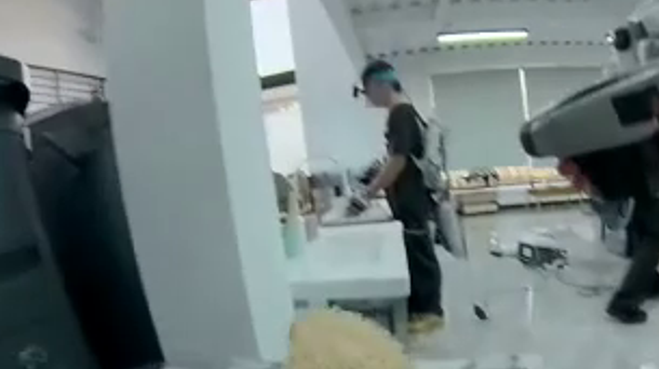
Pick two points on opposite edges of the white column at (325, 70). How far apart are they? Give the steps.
Actual span ≈ 95.7 cm
Opposite edges: (297, 75), (359, 65)
Span in the image = √((359 - 297)² + (75 - 65)²) = 63 px
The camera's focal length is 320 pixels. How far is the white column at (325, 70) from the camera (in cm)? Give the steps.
Depth = focal length × actual span / span in the image = 320 × 95.7 / 63 = 486.1 cm
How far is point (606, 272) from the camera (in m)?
2.40
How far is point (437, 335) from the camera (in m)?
2.00
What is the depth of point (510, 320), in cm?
201.1
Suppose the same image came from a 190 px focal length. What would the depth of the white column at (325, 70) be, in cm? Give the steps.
Depth = focal length × actual span / span in the image = 190 × 95.7 / 63 = 288.6 cm
